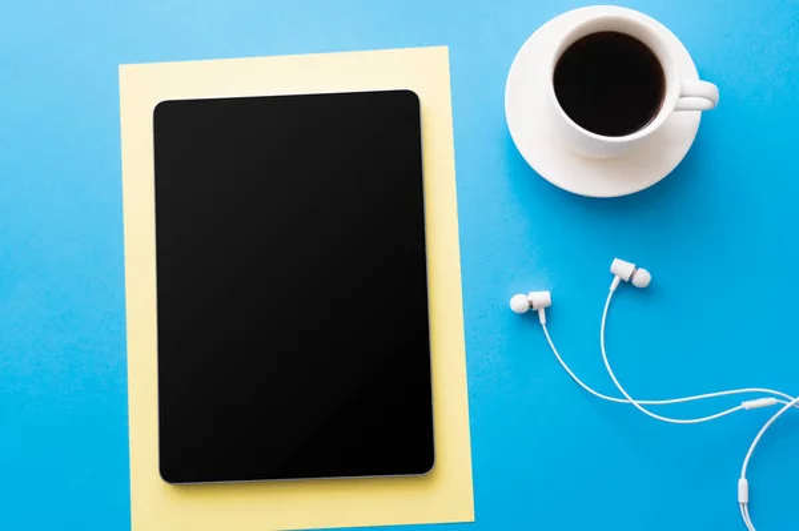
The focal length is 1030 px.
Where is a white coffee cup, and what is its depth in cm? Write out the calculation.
Position in the image: (671, 97)
Edge pixels: (551, 109), (711, 83)
Apparent size = √((711 - 551)² + (109 - 83)²) = 162 px
True size ≈ 9.7 cm
Depth = focal length × true size / apparent size = 1030 × 9.7 / 162 = 61.7 cm
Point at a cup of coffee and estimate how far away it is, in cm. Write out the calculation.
Position in the image: (618, 85)
Edge pixels: (549, 87), (713, 84)
Apparent size = √((713 - 549)² + (87 - 84)²) = 164 px
True size ≈ 10.0 cm
Depth = focal length × true size / apparent size = 1030 × 10.0 / 164 = 62.8 cm
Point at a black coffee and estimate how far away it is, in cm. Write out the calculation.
Position in the image: (610, 84)
Edge pixels: (557, 65), (662, 101)
Apparent size = √((662 - 557)² + (101 - 65)²) = 111 px
True size ≈ 6.8 cm
Depth = focal length × true size / apparent size = 1030 × 6.8 / 111 = 63.1 cm
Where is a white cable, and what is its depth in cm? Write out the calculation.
Position in the image: (653, 403)
Edge pixels: (562, 366), (791, 398)
Apparent size = √((791 - 562)² + (398 - 366)²) = 231 px
True size ≈ 14.9 cm
Depth = focal length × true size / apparent size = 1030 × 14.9 / 231 = 66.4 cm
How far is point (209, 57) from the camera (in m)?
0.688
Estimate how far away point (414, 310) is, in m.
0.672
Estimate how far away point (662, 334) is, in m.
0.677
